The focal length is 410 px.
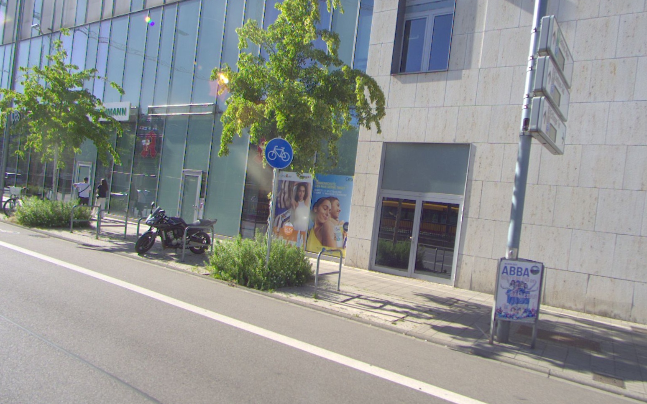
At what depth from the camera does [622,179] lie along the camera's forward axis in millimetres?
8384

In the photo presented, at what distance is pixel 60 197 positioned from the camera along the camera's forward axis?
49.7 feet

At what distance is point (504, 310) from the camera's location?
19.3 feet

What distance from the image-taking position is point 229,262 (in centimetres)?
887

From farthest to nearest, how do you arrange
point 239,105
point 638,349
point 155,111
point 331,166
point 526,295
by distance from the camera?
point 155,111 > point 331,166 > point 239,105 > point 638,349 > point 526,295

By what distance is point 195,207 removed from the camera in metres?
16.4

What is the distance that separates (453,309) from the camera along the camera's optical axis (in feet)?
25.5

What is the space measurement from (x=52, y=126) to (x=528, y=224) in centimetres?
1433

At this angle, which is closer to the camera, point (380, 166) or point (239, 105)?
point (239, 105)

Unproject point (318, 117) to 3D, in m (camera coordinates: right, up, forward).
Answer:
(-0.08, 1.50, 7.75)

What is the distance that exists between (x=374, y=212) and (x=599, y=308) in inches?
229

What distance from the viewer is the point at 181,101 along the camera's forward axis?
688 inches

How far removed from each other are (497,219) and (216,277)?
21.8ft

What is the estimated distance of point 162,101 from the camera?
18.1 m

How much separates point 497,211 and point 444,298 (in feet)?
8.59

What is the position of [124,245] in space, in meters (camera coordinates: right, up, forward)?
(-5.57, -1.18, 11.98)

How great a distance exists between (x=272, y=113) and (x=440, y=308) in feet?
17.8

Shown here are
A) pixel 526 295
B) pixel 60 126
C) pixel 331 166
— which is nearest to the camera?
pixel 526 295

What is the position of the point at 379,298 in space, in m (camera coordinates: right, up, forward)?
(1.13, -1.89, 8.24)

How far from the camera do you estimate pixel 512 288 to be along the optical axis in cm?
590

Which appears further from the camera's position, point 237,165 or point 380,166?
point 237,165

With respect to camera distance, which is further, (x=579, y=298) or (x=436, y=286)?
(x=436, y=286)

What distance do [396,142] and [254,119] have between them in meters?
4.26
